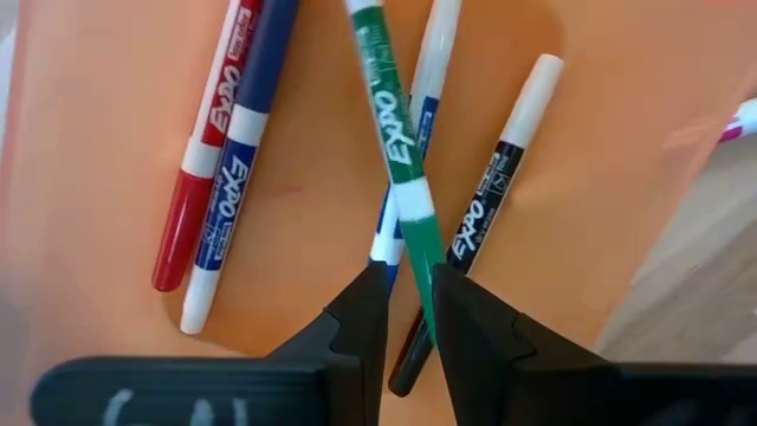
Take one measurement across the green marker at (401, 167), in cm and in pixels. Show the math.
Actual size ≈ 1.0 cm
Edge pixels: (388, 171), (422, 162)
Size in pixels = sqrt((422 - 388)^2 + (171 - 162)^2) = 35 px
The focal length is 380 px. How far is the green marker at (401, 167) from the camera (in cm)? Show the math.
Depth = focal length * actual size / size in pixels = 380 * 1.0 / 35 = 10.9 cm
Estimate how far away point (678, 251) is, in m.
0.15
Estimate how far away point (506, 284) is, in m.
0.15
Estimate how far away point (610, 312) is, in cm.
15.5
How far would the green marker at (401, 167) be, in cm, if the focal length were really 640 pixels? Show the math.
Depth = focal length * actual size / size in pixels = 640 * 1.0 / 35 = 18.3 cm
